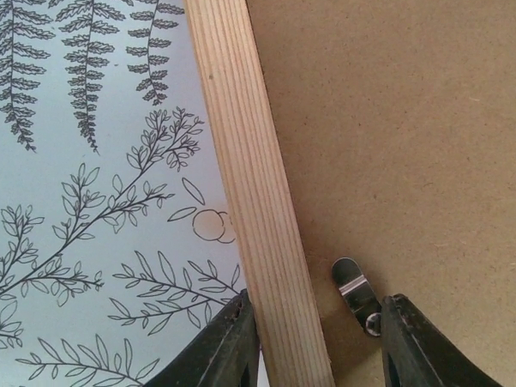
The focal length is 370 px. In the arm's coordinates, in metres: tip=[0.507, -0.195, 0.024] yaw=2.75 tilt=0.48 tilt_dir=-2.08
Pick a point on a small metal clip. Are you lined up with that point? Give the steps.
Small metal clip: pixel (351, 283)
Spot straight below the gripper: (319, 314)
Offset right in the picture: about 0.009 m
Offset up in the picture: about 0.008 m
Picture right, in the arm's axes = (cos(yaw), sin(yaw)) = (cos(2.75), sin(2.75)) = (-0.924, 0.382)
Picture up, in the arm's axes = (-sin(yaw), cos(yaw)) = (-0.382, -0.924)
Move = offset right * picture right + offset up * picture up = 0.009 * (-0.924, 0.382) + 0.008 * (-0.382, -0.924) = (-0.011, -0.004) m
New position = tip + move = (0.507, -0.195) + (-0.011, -0.004) = (0.496, -0.199) m
Length of the move = sqrt((-0.011)^2 + (-0.004)^2) = 0.012 m
Lined up (within 0.02 m)? 0.012 < 0.02, so yes
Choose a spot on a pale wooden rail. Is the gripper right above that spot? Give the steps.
Pale wooden rail: pixel (218, 15)
Spot straight below the gripper: (319, 314)
Offset right in the picture: about -0.025 m
Offset up in the picture: about 0.075 m
Picture right, in the arm's axes = (cos(yaw), sin(yaw)) = (cos(2.75), sin(2.75)) = (-0.924, 0.382)
Picture up, in the arm's axes = (-sin(yaw), cos(yaw)) = (-0.382, -0.924)
Move = offset right * picture right + offset up * picture up = -0.025 * (-0.924, 0.382) + 0.075 * (-0.382, -0.924) = (-0.006, -0.079) m
New position = tip + move = (0.507, -0.195) + (-0.006, -0.079) = (0.501, -0.274) m
Length of the move = sqrt((-0.006)^2 + (-0.079)^2) = 0.079 m
Lined up (within 0.02 m)? 0.079 >= 0.02, so no
